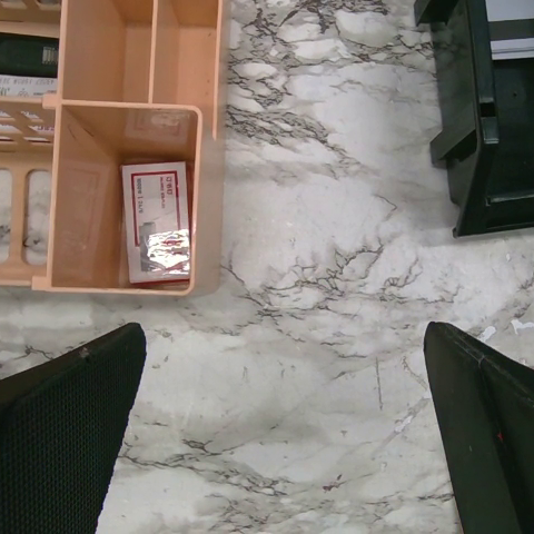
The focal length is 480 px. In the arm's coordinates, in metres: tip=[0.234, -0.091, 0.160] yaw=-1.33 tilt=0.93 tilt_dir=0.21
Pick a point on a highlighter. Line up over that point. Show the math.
Highlighter: at (13, 55)
Where the gripper would land: (282, 317)
Error right in the picture ≈ -0.156 m
Error up in the picture ≈ 0.153 m
Picture right, in the arm's axes = (cos(yaw), sin(yaw)) = (cos(-1.33), sin(-1.33)) = (0.238, -0.971)
Picture up, in the arm's axes = (-sin(yaw), cos(yaw)) = (0.971, 0.238)
Move = error right × picture right + error up × picture up = -0.156 × (0.238, -0.971) + 0.153 × (0.971, 0.238) = (0.111, 0.188) m
Goal = tip + move = (0.234, -0.091) + (0.111, 0.188) = (0.345, 0.097) m
Length of the move = √(0.111² + 0.188²) = 0.218 m
Already lined up (within 0.02 m)? 0.218 ≥ 0.02, so no
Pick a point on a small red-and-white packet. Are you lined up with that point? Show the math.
Small red-and-white packet: at (155, 183)
Where the gripper would land: (282, 317)
Error right in the picture ≈ -0.074 m
Error up in the picture ≈ 0.079 m
Picture right, in the arm's axes = (cos(yaw), sin(yaw)) = (cos(-1.33), sin(-1.33)) = (0.238, -0.971)
Picture up, in the arm's axes = (-sin(yaw), cos(yaw)) = (0.971, 0.238)
Move = error right × picture right + error up × picture up = -0.074 × (0.238, -0.971) + 0.079 × (0.971, 0.238) = (0.059, 0.091) m
Goal = tip + move = (0.234, -0.091) + (0.059, 0.091) = (0.293, 0.000) m
Length of the move = √(0.059² + 0.091²) = 0.108 m
Lined up (within 0.02 m)? 0.108 ≥ 0.02, so no
